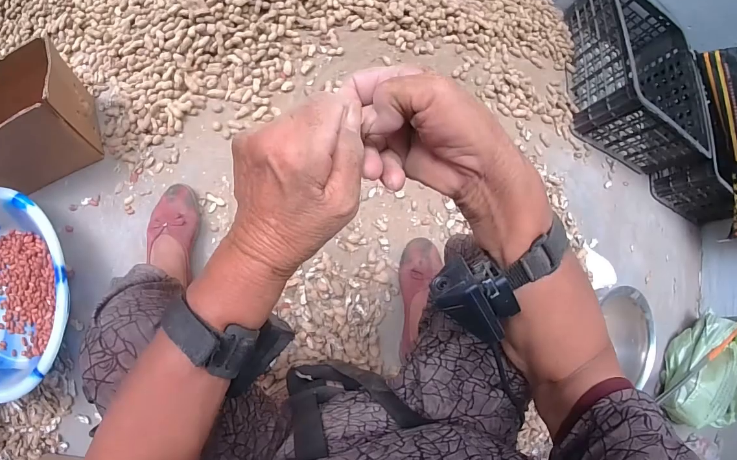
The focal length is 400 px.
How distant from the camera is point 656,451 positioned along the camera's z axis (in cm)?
17.4

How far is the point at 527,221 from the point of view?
0.240m

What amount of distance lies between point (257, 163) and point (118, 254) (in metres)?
0.557

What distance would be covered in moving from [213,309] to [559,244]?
225mm

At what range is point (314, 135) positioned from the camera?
0.200 m

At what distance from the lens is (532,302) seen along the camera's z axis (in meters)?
0.261

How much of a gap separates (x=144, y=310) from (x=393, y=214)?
1.733 ft

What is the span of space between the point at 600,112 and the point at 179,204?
2.915 ft

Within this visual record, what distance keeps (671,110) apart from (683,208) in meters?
0.292

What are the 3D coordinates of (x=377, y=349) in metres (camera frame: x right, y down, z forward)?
(0.019, 0.210, 0.683)

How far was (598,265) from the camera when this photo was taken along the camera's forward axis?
2.626 feet

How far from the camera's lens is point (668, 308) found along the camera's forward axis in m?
0.837

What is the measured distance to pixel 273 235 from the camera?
0.215m

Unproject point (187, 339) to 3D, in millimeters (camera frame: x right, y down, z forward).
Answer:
(-101, 61, 201)

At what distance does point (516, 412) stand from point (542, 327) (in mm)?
139

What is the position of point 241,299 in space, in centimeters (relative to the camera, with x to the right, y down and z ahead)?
(-7.1, 3.9, 21.5)

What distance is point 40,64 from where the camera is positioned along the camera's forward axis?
37.6cm

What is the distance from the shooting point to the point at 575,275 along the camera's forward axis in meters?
0.255
